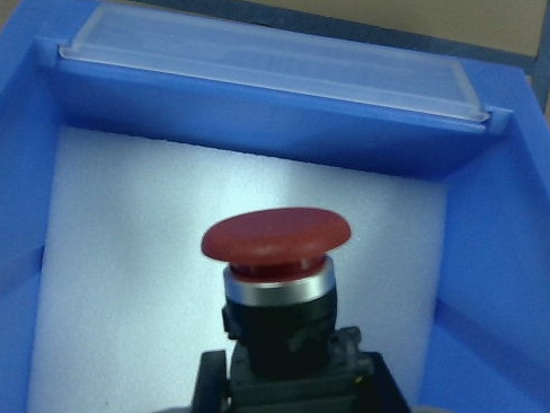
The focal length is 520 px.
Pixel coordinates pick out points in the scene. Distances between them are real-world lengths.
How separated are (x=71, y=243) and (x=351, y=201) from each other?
12.3cm

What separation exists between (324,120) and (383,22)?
3.55 inches

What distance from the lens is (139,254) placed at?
0.227m

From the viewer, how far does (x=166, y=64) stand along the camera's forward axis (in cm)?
18.6

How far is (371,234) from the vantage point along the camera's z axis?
0.236m

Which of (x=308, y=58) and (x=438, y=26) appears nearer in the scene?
(x=308, y=58)

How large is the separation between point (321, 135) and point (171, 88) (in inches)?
2.45

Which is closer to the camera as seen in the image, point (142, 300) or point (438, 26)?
point (142, 300)

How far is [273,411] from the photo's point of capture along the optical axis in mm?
138

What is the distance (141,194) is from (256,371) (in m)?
0.110

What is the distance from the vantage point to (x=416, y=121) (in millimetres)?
198

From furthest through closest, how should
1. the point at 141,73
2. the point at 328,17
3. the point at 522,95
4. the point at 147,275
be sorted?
1. the point at 328,17
2. the point at 147,275
3. the point at 522,95
4. the point at 141,73

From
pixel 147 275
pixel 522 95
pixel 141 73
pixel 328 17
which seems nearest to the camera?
pixel 141 73

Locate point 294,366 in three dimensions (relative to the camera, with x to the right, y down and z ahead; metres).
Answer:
(0.005, 0.042, 0.140)

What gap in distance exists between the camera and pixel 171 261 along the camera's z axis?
22.9 centimetres

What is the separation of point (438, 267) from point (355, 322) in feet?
0.147

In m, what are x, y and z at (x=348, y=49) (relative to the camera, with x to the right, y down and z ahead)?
(0.030, -0.063, 0.211)

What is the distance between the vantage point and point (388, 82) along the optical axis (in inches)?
7.91

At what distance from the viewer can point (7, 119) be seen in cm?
16.6

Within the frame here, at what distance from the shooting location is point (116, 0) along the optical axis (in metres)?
0.247

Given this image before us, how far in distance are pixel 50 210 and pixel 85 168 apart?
0.023 meters

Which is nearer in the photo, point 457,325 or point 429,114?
point 429,114

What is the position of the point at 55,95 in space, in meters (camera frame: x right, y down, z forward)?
(-0.084, -0.042, 0.196)
